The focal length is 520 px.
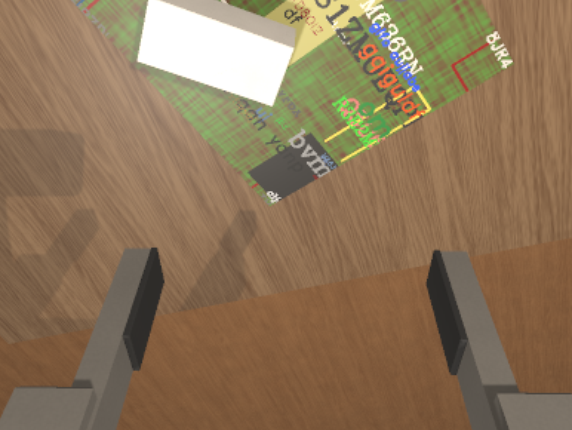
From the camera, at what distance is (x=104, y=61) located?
14.55 inches

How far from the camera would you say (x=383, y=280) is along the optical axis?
1.420 m

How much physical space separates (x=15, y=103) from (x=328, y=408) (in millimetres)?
1659

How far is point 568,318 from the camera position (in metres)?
1.481

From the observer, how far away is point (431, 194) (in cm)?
43.2

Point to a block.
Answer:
(215,43)

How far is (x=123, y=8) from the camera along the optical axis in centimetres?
34.3

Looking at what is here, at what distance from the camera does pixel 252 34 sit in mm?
314

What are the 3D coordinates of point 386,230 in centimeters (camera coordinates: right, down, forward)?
(8.9, 1.4, 45.9)

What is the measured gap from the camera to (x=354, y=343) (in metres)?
1.595

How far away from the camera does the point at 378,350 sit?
1613mm

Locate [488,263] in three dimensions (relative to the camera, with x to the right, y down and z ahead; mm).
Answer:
(532, 126, 1361)
